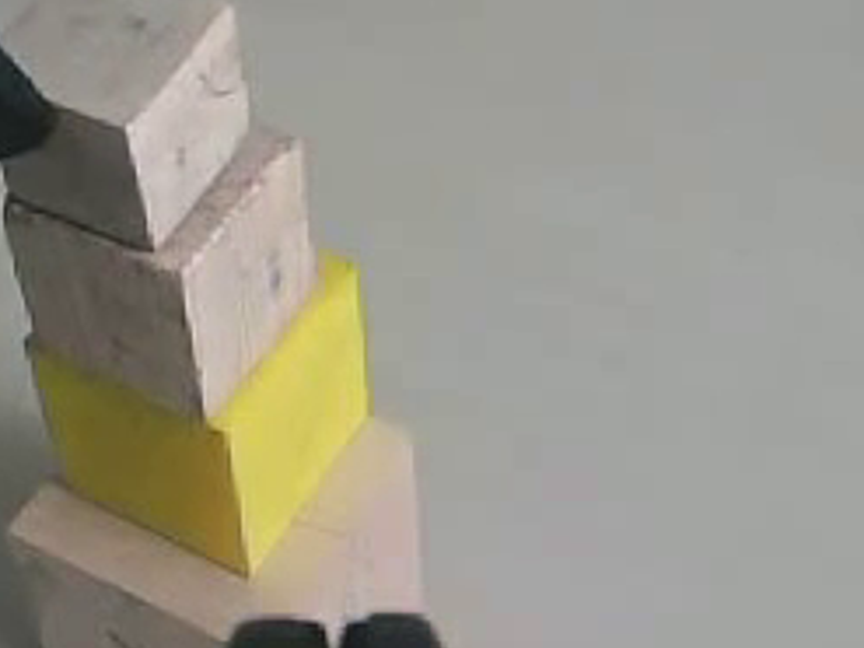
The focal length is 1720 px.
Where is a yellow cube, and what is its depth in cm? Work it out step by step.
Location: (222, 488)
Endpoints: (64, 481), (366, 391)
Size in pixels = sqrt((366 - 64)**2 + (481 - 391)**2) = 315 px
Real size ~ 8.3 cm
Depth = focal length * real size / size in pixels = 1720 * 8.3 / 315 = 45.3 cm
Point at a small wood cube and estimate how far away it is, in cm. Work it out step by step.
Location: (134, 54)
Endpoints: (21, 62), (236, 146)
Size in pixels = sqrt((236 - 21)**2 + (146 - 62)**2) = 231 px
Real size ~ 5.1 cm
Depth = focal length * real size / size in pixels = 1720 * 5.1 / 231 = 38.0 cm
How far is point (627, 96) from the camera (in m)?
0.69
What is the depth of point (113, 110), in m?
0.34
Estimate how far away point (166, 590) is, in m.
0.44
